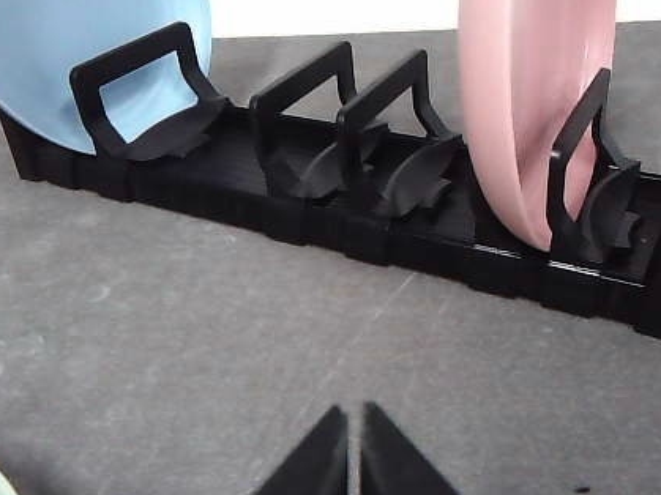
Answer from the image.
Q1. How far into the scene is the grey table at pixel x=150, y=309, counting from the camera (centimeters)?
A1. About 34.8 centimeters.

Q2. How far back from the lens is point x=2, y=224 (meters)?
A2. Around 0.427 meters.

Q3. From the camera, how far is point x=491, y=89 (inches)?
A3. That's 10.2 inches.

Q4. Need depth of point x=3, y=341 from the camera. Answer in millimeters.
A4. Estimated at 335 millimeters.

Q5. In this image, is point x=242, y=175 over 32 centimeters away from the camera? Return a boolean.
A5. True

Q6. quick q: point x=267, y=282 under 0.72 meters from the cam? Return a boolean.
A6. True

